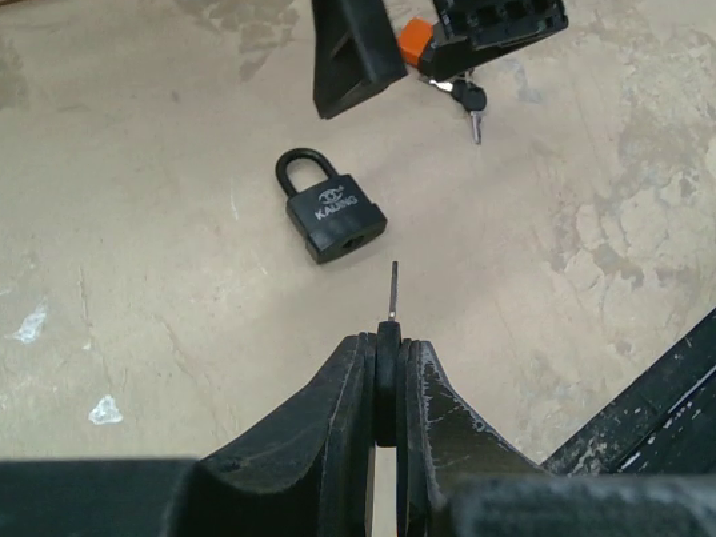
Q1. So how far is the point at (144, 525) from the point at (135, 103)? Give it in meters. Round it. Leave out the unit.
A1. 0.45

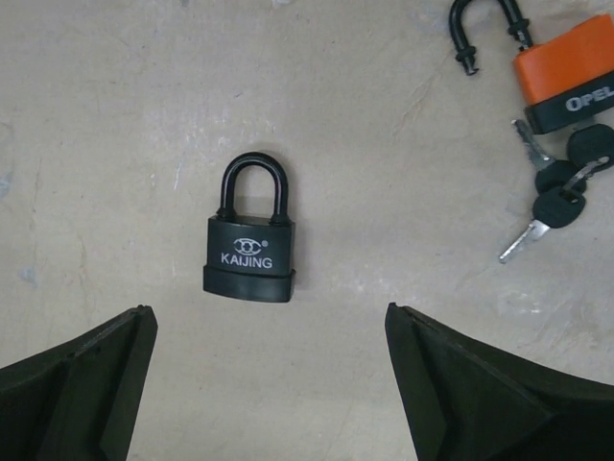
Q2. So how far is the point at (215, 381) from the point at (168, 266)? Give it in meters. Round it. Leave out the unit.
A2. 0.09

